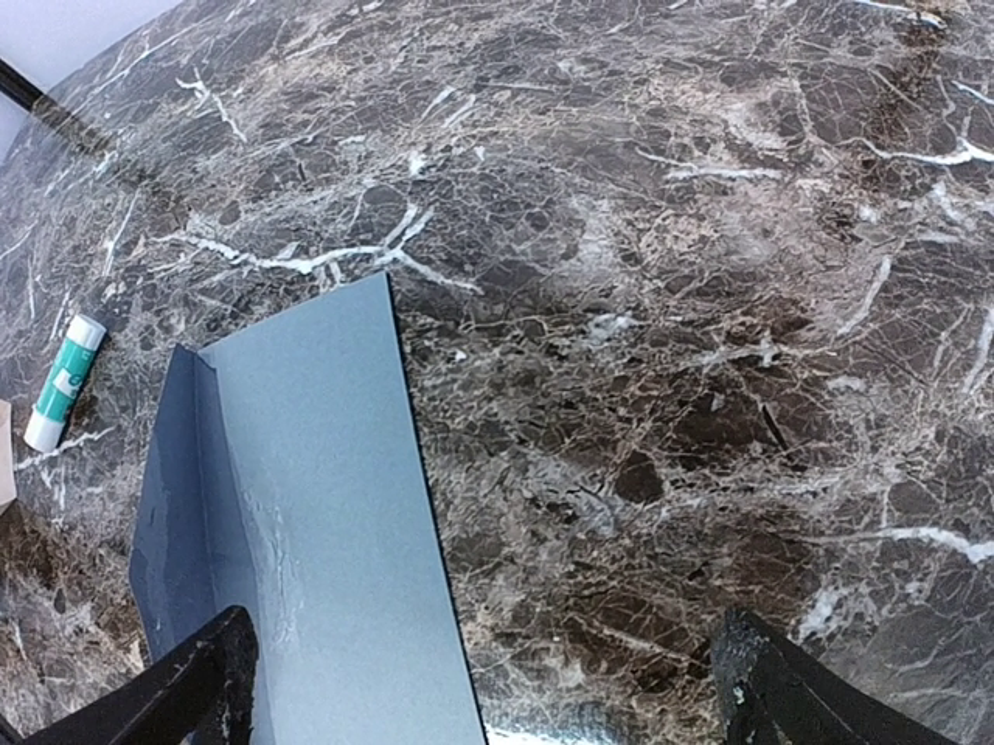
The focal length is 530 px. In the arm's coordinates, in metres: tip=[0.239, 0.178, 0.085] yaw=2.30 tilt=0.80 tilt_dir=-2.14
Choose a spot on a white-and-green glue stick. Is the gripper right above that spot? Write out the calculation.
White-and-green glue stick: pixel (84, 334)
Where the gripper would land: (547, 602)
Offset right in the image ≈ -0.266 m
Offset up in the image ≈ 0.125 m
Image right, in the arm's axes = (cos(yaw), sin(yaw)) = (cos(2.30), sin(2.30)) = (-0.666, 0.746)
Image up, in the arm's axes = (-sin(yaw), cos(yaw)) = (-0.746, -0.666)
Move = offset right × image right + offset up × image up = -0.266 × (-0.666, 0.746) + 0.125 × (-0.746, -0.666) = (0.084, -0.282) m
Target = tip + move = (0.239, 0.178) + (0.084, -0.282) = (0.323, -0.104) m
Distance to move = √(0.084² + (-0.282)²) = 0.294 m
Lined up (within 0.02 m)? 0.294 ≥ 0.02, so no
